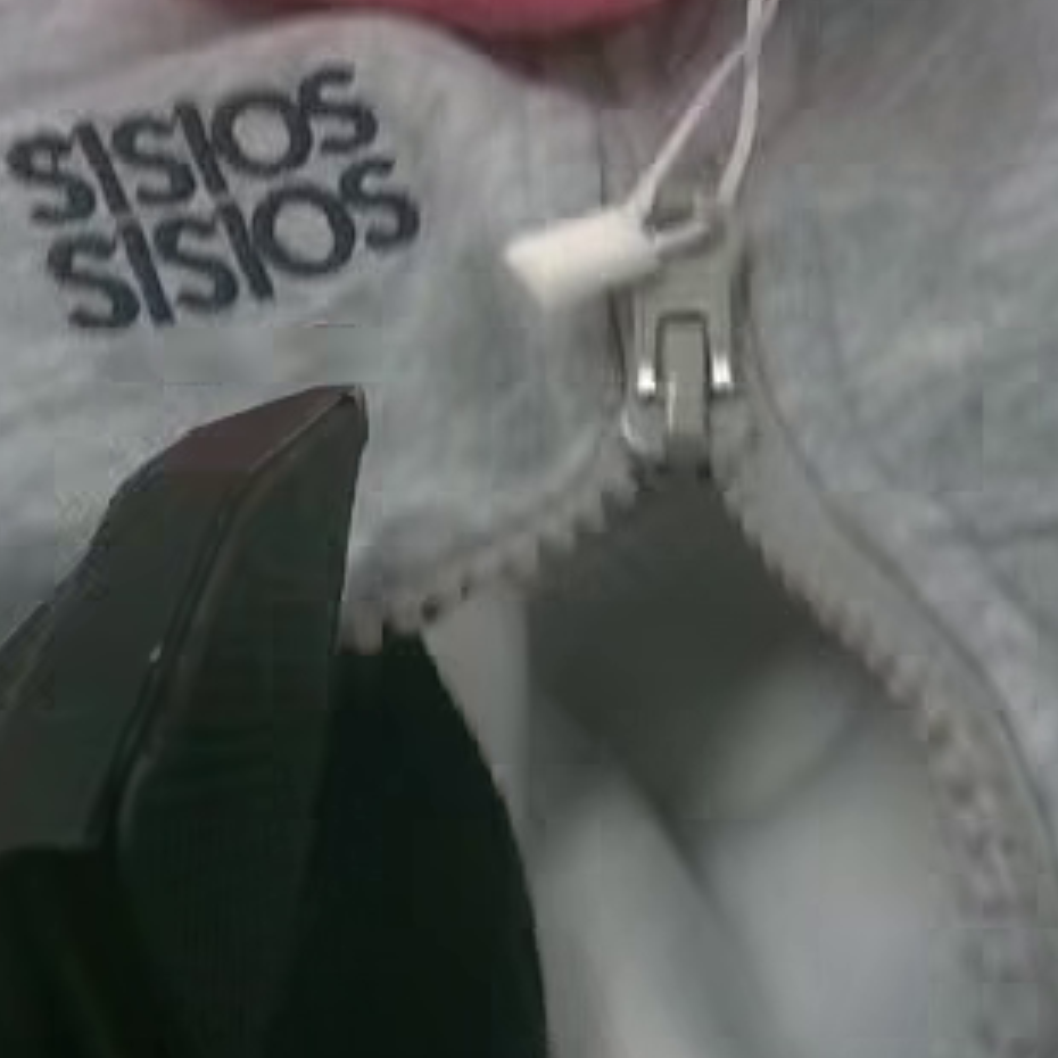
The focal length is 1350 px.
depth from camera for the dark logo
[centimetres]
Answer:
11.6 centimetres
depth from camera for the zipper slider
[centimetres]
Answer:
10.7 centimetres
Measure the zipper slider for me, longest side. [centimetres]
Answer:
1.8 centimetres
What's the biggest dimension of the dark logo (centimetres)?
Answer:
3.0 centimetres
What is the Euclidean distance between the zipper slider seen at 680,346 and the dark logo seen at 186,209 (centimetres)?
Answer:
4.4 centimetres
